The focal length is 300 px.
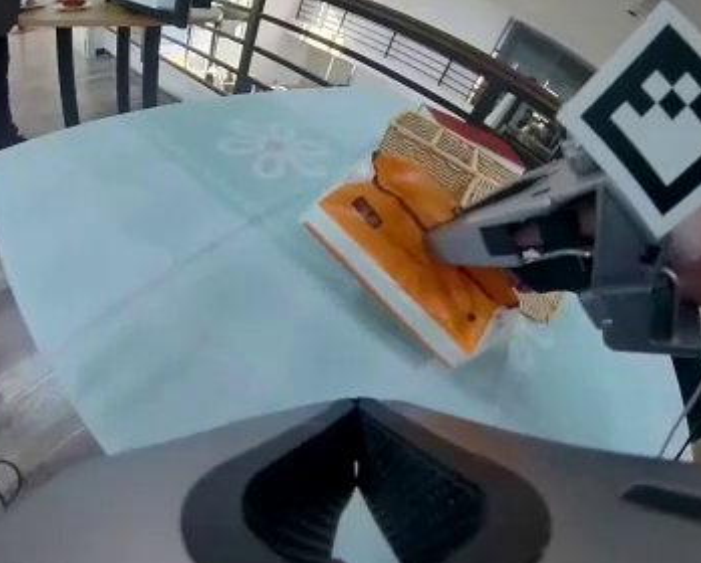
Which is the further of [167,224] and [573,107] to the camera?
[167,224]

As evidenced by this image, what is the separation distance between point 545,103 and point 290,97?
875 millimetres

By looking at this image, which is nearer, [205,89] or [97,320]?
[97,320]

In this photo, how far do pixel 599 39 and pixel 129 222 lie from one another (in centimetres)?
641.5

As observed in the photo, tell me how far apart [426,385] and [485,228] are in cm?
14.4

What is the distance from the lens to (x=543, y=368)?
0.994 feet

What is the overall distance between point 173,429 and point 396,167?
223 mm

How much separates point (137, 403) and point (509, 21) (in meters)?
6.463

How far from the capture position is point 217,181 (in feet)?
1.004

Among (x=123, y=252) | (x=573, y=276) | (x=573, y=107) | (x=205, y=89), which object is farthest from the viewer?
(x=205, y=89)

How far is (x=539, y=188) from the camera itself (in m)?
0.148

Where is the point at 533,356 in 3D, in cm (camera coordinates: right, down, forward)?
(20.6, 8.9, 31.0)

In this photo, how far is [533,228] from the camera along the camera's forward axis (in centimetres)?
14.3

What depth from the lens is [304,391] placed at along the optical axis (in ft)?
0.683

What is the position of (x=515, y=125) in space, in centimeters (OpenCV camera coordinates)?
(302.7, -281.8, 469.5)

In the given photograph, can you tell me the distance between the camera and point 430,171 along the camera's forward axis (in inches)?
14.97

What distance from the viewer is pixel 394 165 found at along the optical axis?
0.200 metres

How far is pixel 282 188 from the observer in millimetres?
338

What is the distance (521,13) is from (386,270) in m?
6.291

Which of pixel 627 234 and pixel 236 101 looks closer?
pixel 627 234

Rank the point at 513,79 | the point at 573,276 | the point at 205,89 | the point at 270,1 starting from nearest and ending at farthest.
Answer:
the point at 573,276
the point at 513,79
the point at 205,89
the point at 270,1

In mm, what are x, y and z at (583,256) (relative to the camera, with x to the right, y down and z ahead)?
(136, -12, 150)

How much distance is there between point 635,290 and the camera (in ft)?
0.362
